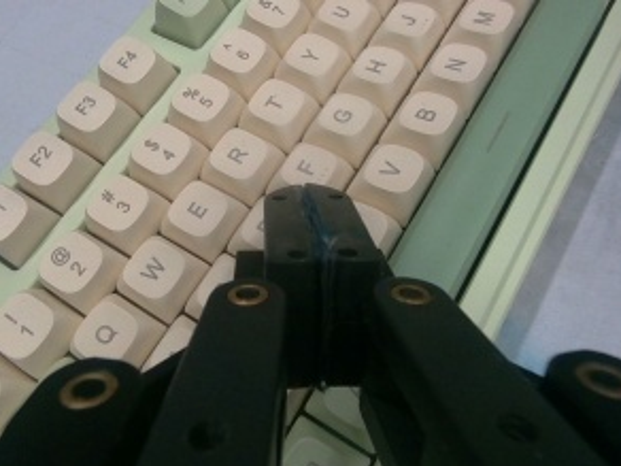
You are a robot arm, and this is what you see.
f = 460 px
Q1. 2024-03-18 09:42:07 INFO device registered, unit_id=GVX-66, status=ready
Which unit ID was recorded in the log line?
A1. GVX-66

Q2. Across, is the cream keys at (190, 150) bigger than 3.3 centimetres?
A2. Nope

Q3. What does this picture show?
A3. A black gripper is positioned over a keyboard with cream and green keys, which rests on a pale surface.

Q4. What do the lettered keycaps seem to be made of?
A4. The keycaps seem to be made of plastic.

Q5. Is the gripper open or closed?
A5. It looks closed.

